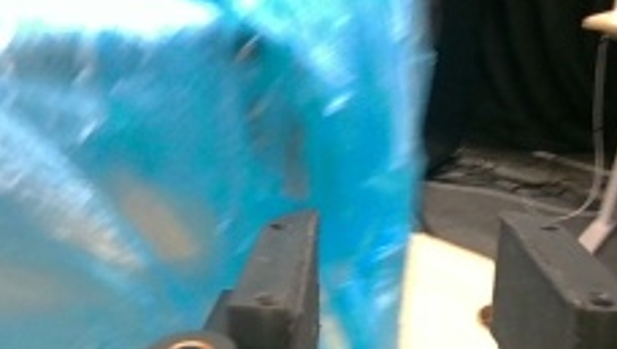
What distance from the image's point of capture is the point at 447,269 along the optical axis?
1.774ft

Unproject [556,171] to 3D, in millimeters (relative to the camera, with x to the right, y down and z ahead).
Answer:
(987, -11, 2275)

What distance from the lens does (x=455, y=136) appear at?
235.2 centimetres

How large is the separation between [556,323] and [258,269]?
0.130 ft

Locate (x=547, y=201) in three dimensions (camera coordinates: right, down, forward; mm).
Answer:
(912, 102, 2168)

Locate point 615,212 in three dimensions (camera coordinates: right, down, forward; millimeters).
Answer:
(1078, 131, 1974)

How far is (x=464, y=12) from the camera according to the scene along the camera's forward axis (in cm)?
201.0

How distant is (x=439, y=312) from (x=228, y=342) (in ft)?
1.434

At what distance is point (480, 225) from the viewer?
78.03 inches

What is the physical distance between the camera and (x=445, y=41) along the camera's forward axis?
1952 millimetres

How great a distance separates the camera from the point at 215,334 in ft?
0.231

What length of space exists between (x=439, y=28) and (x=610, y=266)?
930 millimetres

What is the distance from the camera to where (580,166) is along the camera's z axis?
221.5 cm

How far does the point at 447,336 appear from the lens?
44.9 cm

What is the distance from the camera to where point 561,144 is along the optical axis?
2.244 metres
